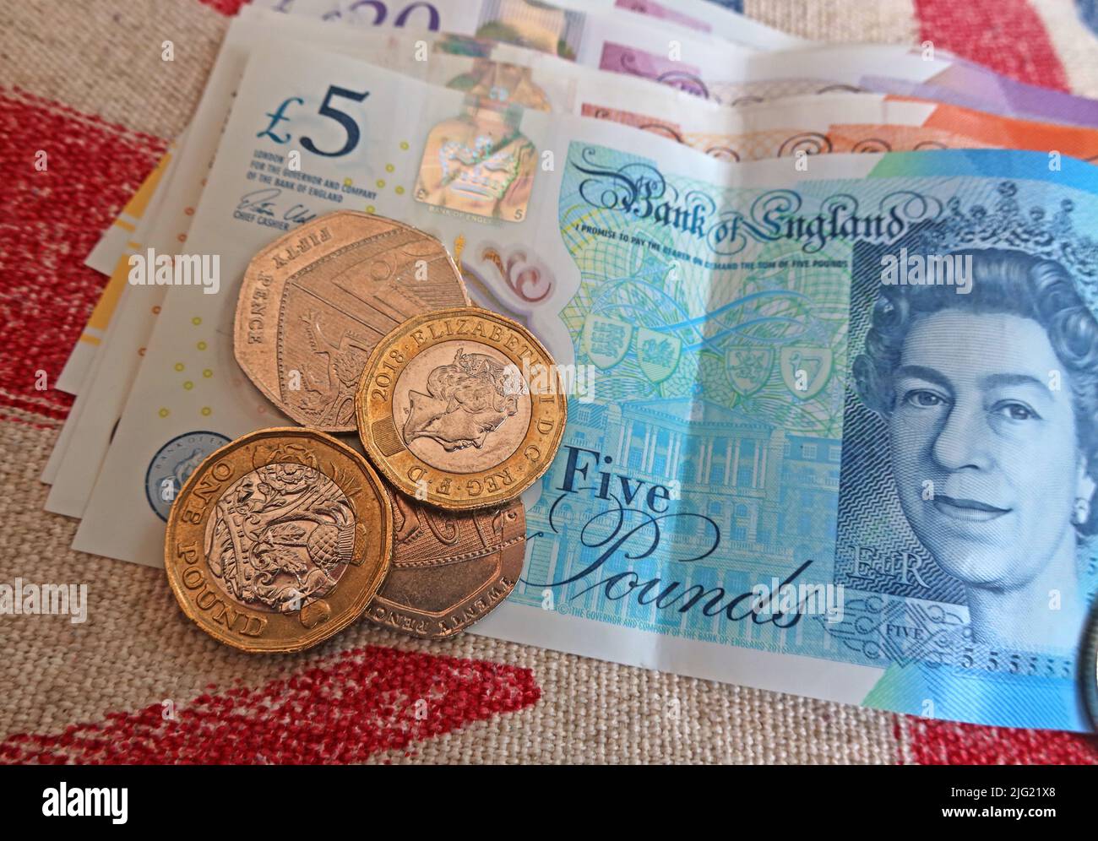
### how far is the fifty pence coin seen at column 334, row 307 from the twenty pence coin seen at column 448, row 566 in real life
roughly 3.3 centimeters

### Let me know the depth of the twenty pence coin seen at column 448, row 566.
Somewhere near 11.3 centimeters.

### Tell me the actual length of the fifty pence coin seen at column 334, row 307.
Maybe 2.6 centimeters.

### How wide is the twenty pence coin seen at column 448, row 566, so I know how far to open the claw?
2.1 centimeters

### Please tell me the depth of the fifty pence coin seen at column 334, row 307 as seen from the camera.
Somewhere near 11.8 centimeters.

